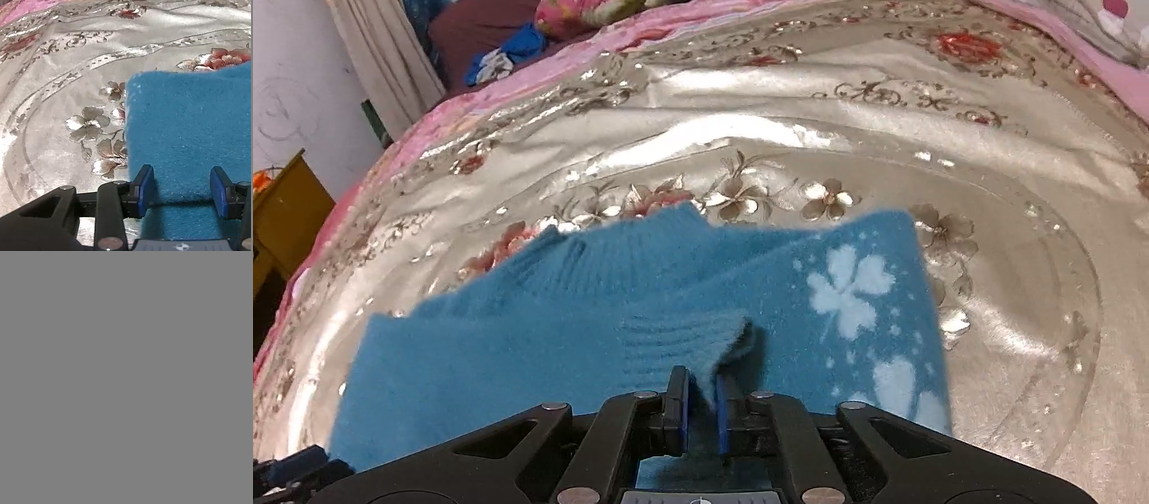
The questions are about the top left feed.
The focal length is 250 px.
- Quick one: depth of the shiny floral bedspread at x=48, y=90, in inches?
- I'd estimate 13.0 inches.
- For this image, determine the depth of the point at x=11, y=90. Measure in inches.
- Maybe 13.6 inches.
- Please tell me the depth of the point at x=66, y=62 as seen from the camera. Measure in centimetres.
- Its depth is about 38.0 centimetres.
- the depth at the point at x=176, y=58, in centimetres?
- Close to 35.1 centimetres.
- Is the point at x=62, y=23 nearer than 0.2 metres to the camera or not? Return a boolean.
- False
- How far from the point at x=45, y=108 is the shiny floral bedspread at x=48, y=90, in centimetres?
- I get 3.9 centimetres.
